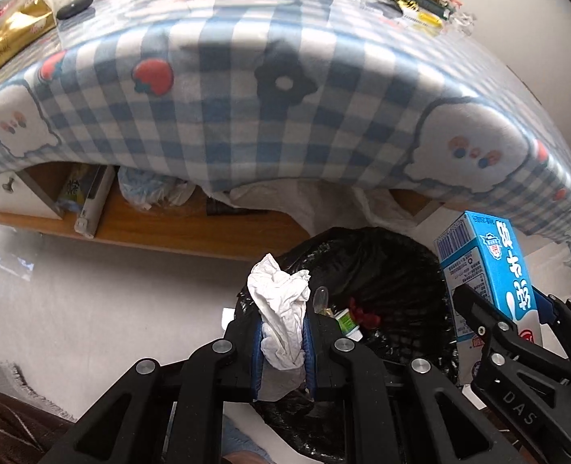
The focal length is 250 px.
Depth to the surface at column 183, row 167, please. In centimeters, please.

The depth of the surface at column 183, row 167 is 14.8 centimeters.

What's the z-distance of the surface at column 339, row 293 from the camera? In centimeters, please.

Seen from the camera, the surface at column 339, row 293 lies at a depth of 42.9 centimeters.

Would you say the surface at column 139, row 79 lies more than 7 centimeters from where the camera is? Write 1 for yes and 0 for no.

1

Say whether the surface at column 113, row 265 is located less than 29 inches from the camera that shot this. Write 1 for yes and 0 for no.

1

